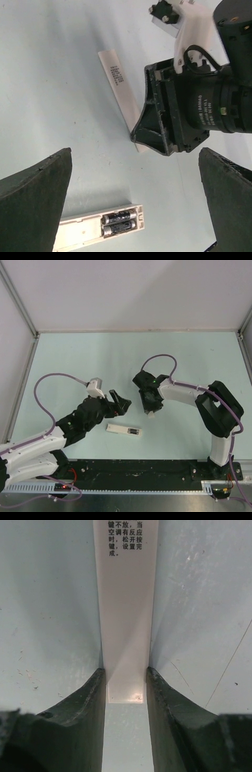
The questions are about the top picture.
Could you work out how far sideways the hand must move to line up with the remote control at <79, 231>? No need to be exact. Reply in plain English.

With respect to the gripper tips, the lateral displacement of the remote control at <79, 231> is 0.06 metres left.

